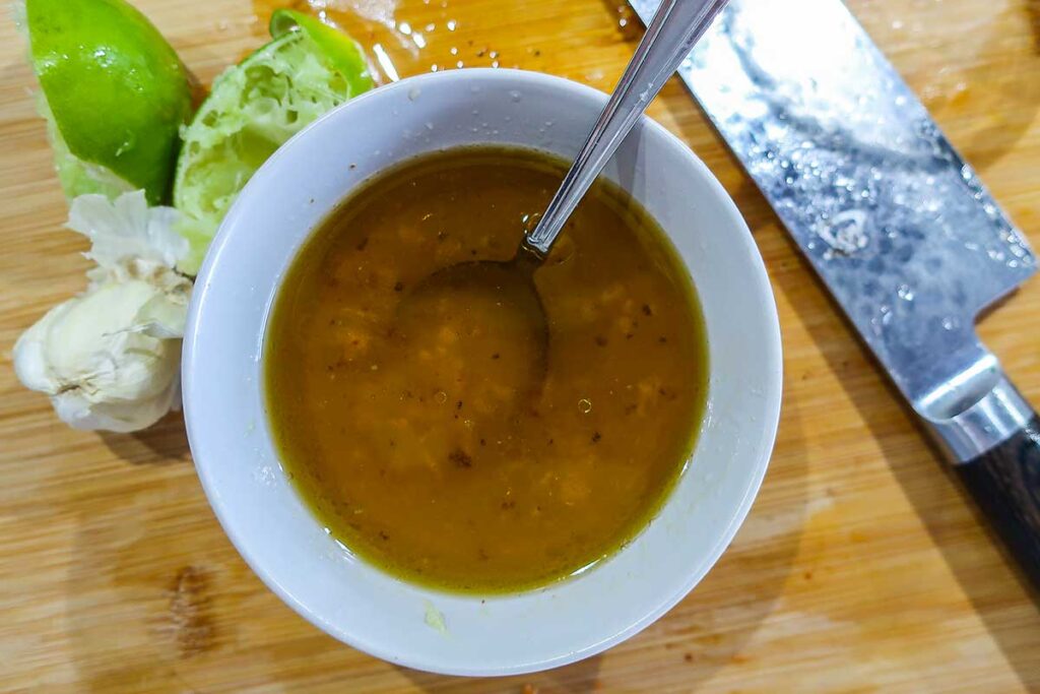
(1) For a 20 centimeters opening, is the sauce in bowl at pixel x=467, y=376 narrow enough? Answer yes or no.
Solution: yes
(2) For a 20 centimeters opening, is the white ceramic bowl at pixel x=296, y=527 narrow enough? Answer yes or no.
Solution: yes
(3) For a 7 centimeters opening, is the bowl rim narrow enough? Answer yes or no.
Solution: no
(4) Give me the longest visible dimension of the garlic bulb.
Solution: 5.4 centimeters
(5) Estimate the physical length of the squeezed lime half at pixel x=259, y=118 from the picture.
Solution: 6.4 centimeters
